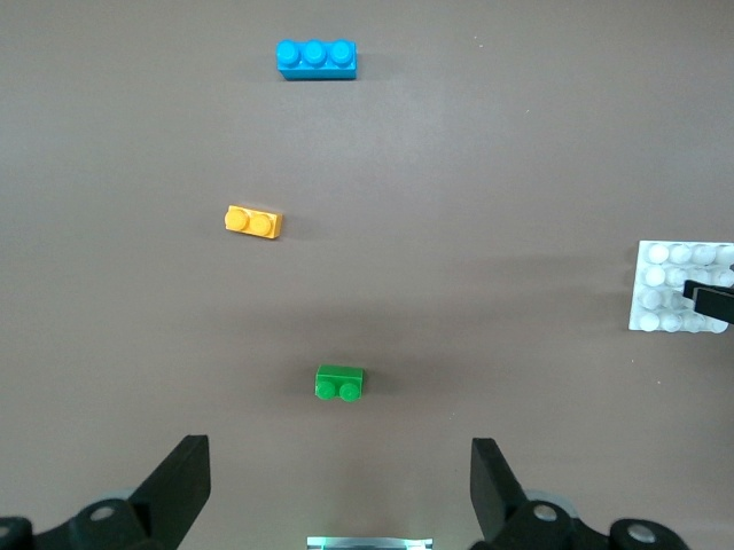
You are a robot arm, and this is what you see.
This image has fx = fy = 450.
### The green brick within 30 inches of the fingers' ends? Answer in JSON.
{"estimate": true}

